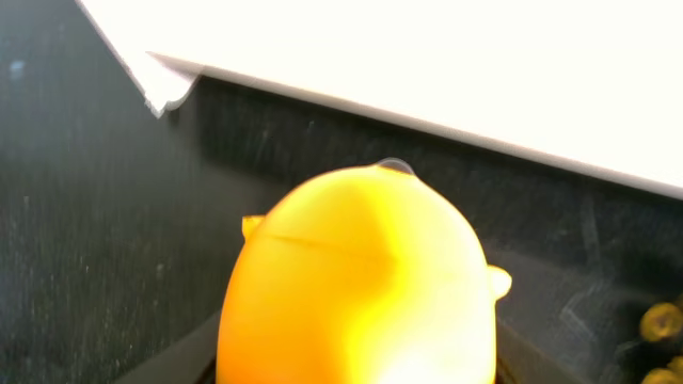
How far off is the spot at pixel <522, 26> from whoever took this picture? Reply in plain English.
I'd say 8.5in.
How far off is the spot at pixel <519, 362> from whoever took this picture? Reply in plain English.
I'd say 2.5in.
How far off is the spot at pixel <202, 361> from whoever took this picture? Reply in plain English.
I'd say 2.5in.
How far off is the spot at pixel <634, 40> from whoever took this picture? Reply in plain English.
I'd say 8.2in.
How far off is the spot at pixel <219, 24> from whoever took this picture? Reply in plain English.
I'd say 9.4in.
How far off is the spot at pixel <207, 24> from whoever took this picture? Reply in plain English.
I'd say 9.5in.
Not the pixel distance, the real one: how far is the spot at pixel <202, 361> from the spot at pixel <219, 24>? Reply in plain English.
Roughly 9.3in in a straight line.
